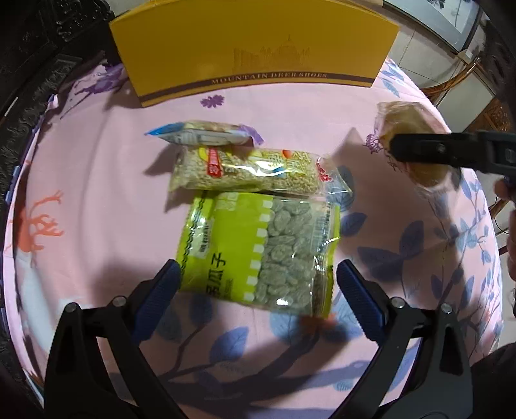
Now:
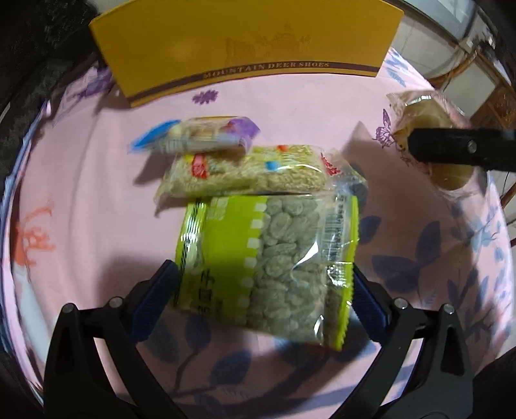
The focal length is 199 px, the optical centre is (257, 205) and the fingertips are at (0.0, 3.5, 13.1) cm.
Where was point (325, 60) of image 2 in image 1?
[323, 71]
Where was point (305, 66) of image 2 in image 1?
[304, 76]
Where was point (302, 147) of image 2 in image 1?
[302, 154]
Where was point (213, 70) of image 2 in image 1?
[221, 77]
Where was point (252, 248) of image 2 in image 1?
[260, 237]
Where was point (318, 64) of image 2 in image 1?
[317, 75]
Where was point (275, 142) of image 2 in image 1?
[278, 146]
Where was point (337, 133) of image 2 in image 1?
[332, 137]
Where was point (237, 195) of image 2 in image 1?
[245, 192]
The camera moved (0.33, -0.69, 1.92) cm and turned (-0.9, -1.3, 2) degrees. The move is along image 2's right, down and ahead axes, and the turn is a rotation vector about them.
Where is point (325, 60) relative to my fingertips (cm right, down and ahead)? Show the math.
In image 1: (323, 71)
Lens distortion: too large to triangulate
Depth ≈ 17.4 cm
Right of the camera ≈ 7.8 cm
Down from the camera ≈ -16.7 cm
From the fingertips = (right, down, depth) - fingertips = (7.8, -16.7, 17.4) - (0.0, 3.5, 13.1) = (7.8, -20.2, 4.3) cm
Between the fingers? no
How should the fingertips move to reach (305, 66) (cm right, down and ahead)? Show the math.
In image 1: (304, 76)
Lens distortion: too large to triangulate
Depth ≈ 18.1 cm
Right of the camera ≈ 5.4 cm
Down from the camera ≈ -15.8 cm
From the fingertips = (right, down, depth) - fingertips = (5.4, -15.8, 18.1) - (0.0, 3.5, 13.1) = (5.4, -19.3, 5.0) cm
Between the fingers? no
